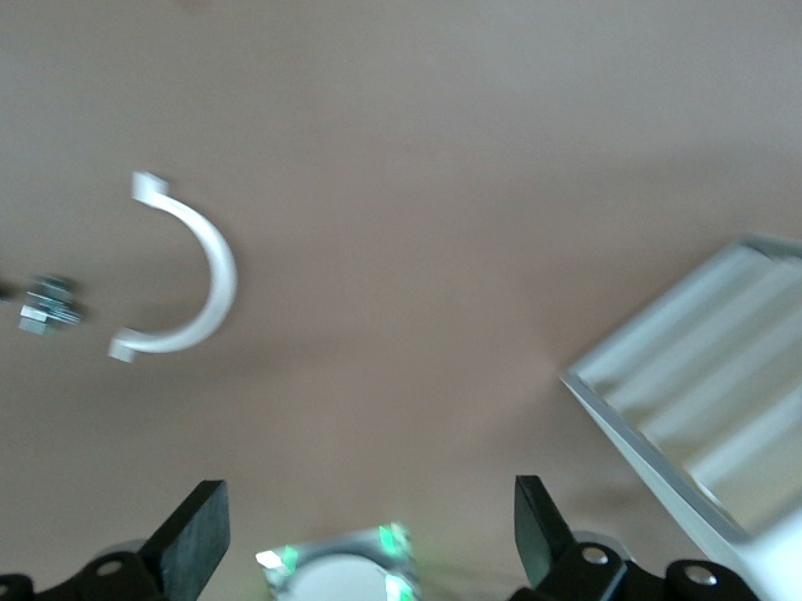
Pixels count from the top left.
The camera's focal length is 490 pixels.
To center on the white curved strip at <129, 343>, the arm must translate left.
The forward distance from the fingertips along the approach axis to the white curved strip at <129, 343> is 34 cm.
